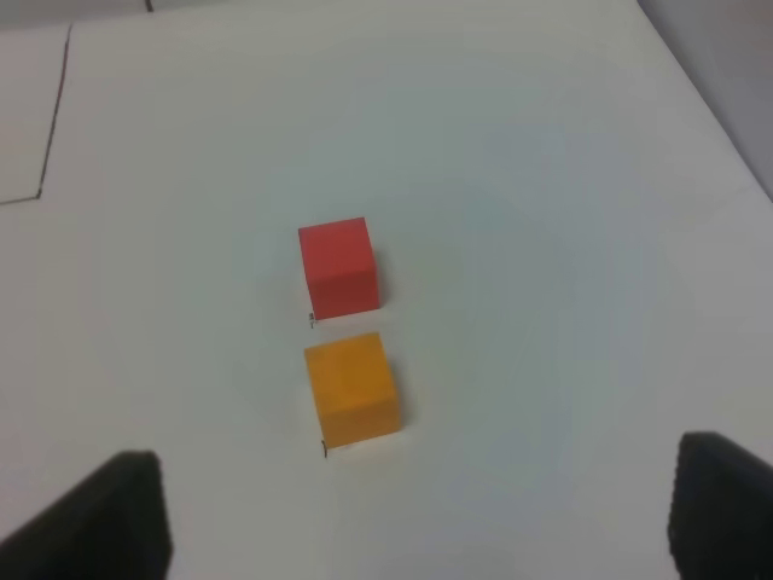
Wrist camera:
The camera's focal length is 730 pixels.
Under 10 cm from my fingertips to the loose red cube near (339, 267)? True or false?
false

